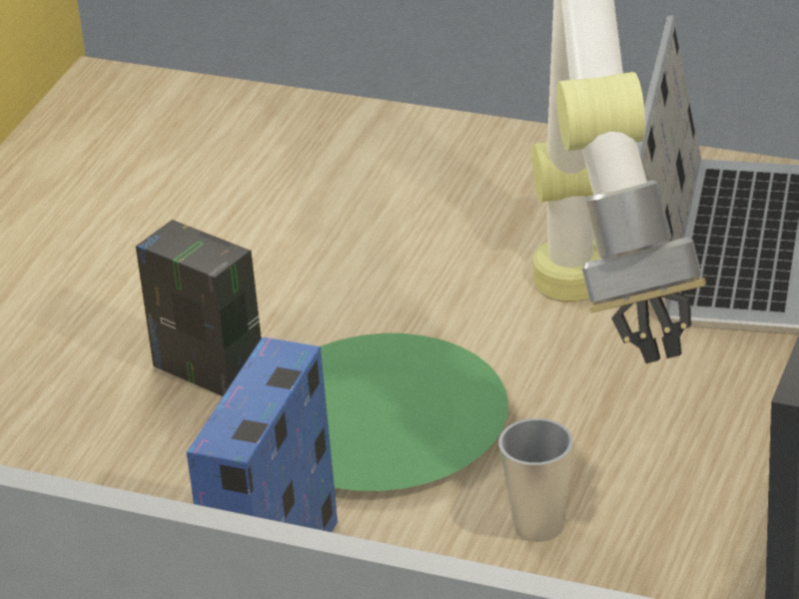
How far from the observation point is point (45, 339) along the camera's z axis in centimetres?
272.4

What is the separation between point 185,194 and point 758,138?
1789 mm

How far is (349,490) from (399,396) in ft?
0.49

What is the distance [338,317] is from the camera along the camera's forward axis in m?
2.72

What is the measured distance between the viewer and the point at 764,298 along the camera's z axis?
2684 millimetres

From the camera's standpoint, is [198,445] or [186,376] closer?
[198,445]

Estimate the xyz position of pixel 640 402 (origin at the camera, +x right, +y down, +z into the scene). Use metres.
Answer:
(0.243, 0.104, 2.575)

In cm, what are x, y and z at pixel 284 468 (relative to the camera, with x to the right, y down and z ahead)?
(-10.3, 15.1, 228.8)

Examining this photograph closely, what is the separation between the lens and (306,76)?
4.76 metres

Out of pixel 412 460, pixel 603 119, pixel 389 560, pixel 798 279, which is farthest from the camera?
pixel 798 279

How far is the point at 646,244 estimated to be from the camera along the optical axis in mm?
2221

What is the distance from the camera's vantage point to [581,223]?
8.802ft

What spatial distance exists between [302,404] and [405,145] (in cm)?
74.7

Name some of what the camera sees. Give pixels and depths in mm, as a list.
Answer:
- plate (407, 409): 2582 mm
- cup (536, 476): 2355 mm

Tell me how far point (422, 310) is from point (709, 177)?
389 mm

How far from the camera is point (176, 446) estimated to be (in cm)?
256.3

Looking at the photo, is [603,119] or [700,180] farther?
[700,180]

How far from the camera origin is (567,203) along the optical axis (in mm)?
2665
